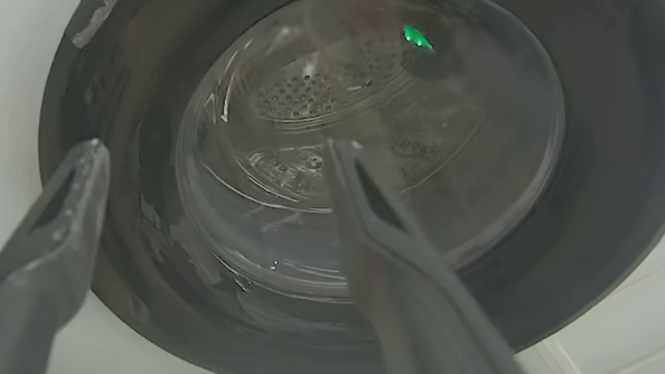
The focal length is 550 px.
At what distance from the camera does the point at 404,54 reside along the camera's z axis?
17.73 inches

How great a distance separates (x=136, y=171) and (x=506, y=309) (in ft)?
1.203

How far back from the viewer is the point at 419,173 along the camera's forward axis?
0.543m

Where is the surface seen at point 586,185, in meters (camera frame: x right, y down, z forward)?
(0.203, -0.003, 0.491)

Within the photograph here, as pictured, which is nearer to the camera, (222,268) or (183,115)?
(183,115)

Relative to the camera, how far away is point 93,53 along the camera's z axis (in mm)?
328

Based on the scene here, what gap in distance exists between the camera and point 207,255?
1.600ft

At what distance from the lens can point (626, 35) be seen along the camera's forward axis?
16.11 inches

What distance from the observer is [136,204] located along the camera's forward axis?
0.426 metres

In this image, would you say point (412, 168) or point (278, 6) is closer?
point (278, 6)

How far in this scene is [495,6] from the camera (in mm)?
397

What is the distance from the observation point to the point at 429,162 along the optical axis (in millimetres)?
537

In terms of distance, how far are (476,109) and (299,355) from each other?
0.286 m

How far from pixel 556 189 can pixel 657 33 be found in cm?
14.5

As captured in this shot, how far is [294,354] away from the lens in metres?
0.559

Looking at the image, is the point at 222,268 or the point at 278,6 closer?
the point at 278,6

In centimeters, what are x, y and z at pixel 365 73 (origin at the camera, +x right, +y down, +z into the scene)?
(2.7, -9.4, 45.9)

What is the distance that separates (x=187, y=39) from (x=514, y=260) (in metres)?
0.357

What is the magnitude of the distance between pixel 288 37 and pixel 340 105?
9.3cm

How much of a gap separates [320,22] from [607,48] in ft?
0.664

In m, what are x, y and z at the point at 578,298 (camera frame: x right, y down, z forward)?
(0.214, 0.097, 0.545)
